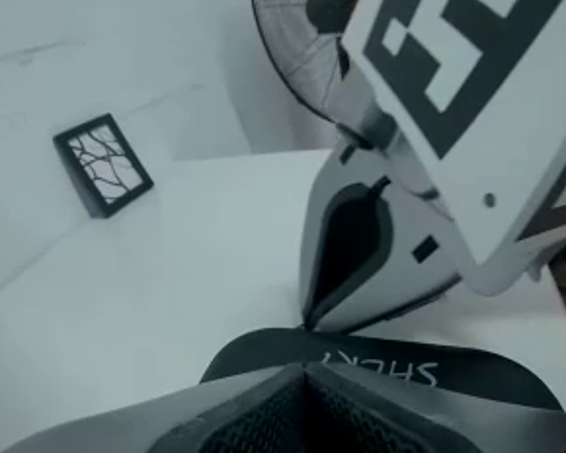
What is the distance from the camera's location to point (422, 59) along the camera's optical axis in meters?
0.074

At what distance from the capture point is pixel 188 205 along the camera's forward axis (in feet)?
1.358

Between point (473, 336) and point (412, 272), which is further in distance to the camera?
point (473, 336)

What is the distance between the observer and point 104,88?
0.458 meters

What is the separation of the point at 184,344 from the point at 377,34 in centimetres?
23.0

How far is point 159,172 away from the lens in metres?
0.579

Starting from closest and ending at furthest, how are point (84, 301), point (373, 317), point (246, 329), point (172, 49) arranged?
1. point (373, 317)
2. point (246, 329)
3. point (84, 301)
4. point (172, 49)

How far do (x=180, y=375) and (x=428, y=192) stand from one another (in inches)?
7.68

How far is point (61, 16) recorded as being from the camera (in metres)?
0.359

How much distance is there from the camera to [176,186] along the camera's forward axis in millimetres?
493

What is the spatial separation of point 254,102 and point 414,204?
2.948 ft

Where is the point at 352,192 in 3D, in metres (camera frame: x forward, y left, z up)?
(0.152, -0.036, 0.018)

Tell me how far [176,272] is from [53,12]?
47.4 cm

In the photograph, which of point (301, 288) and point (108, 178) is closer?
point (301, 288)

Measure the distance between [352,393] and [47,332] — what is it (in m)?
0.305

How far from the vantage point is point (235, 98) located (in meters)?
0.816

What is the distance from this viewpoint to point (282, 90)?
3.537 feet

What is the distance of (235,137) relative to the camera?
0.831m

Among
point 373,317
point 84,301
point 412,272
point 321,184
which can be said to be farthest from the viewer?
point 84,301

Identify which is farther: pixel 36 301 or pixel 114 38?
pixel 114 38

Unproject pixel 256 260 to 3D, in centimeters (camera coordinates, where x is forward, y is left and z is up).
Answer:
(28.1, 2.5, -3.3)

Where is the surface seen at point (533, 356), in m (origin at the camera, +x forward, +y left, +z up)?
(0.134, -0.147, -0.078)

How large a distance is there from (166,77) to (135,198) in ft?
0.976
